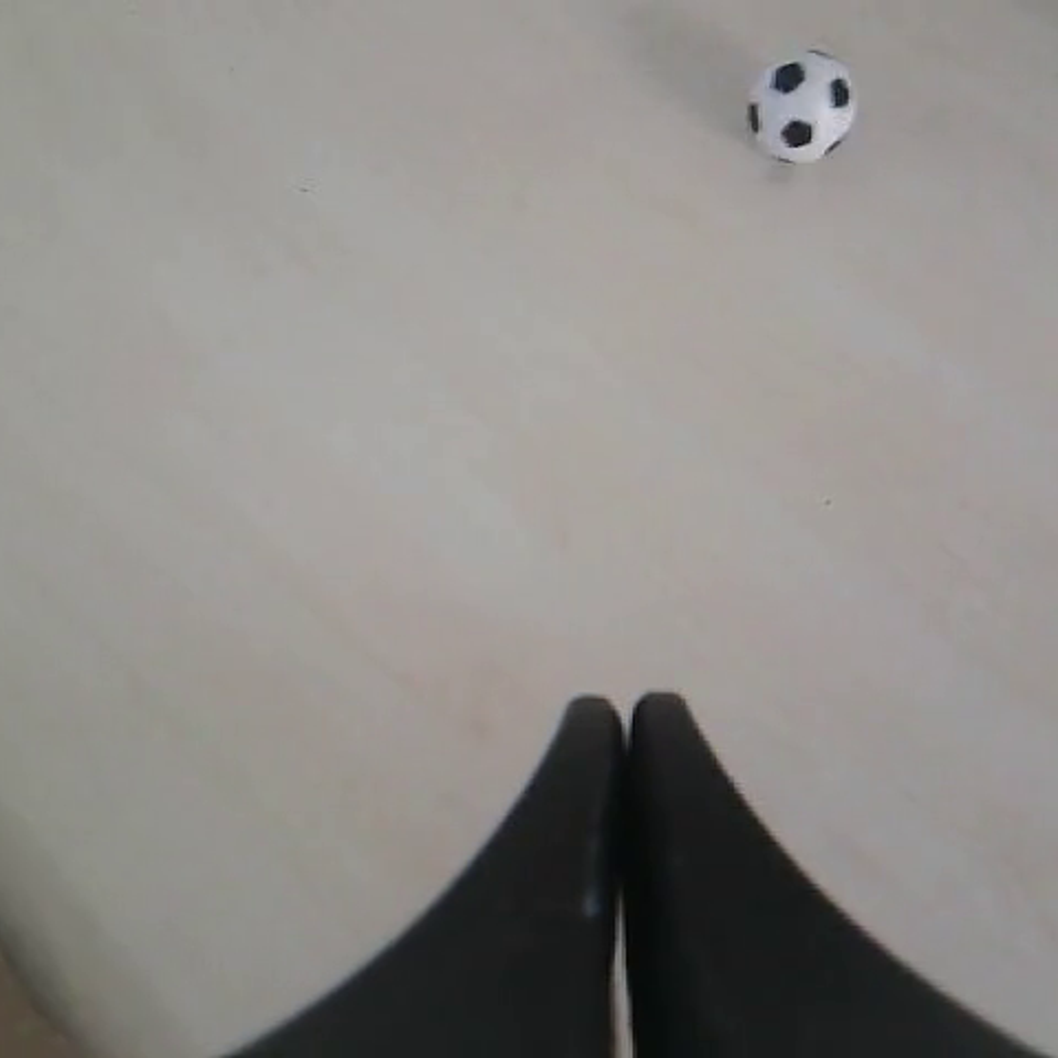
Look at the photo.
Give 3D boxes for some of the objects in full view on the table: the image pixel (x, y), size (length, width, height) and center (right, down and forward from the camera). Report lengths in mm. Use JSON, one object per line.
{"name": "small soccer ball", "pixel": [801, 109], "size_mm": [34, 30, 19], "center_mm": [93, -143, 361]}

